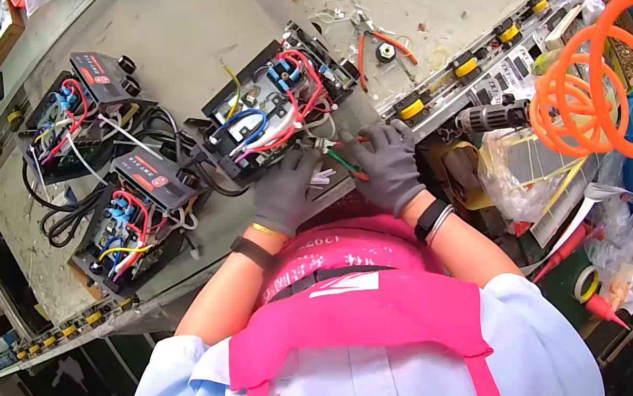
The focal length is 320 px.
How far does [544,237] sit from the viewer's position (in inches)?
22.13

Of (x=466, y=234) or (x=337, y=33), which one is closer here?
(x=466, y=234)

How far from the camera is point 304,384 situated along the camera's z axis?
8.53 inches

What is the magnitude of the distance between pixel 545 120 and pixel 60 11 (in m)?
0.888

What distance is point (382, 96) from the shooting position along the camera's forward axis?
58.8cm

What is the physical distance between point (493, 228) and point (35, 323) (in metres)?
1.597

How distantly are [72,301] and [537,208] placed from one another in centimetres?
110.6

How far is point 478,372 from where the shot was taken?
20.2 centimetres

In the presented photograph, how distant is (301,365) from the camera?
23.0 cm

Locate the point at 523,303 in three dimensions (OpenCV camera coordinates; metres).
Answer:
(0.233, 0.123, 0.294)

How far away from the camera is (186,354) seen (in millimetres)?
286

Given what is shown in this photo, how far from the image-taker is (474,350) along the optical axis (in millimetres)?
219

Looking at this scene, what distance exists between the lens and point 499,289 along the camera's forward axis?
0.335m

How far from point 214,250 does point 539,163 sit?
0.630 meters

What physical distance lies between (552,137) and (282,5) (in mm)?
480

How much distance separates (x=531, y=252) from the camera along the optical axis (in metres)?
0.577

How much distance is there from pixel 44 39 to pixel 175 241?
571 millimetres

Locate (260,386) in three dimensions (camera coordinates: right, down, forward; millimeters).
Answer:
(-35, 141, 209)

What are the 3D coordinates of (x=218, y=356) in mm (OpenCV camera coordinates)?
(-82, 147, 260)
